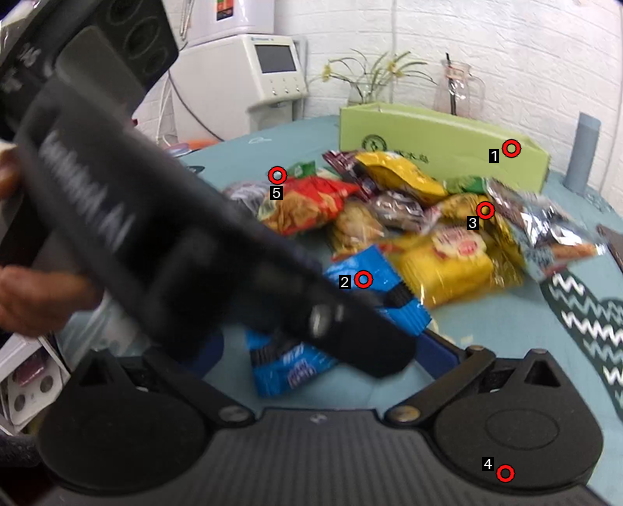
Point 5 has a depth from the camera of 372 millimetres.
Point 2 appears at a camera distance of 155 millimetres.
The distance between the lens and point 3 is 197 millimetres.
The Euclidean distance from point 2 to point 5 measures 262 millimetres.
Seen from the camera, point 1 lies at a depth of 270 millimetres.
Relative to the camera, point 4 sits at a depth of 32 millimetres.
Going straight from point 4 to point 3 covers 205 millimetres.
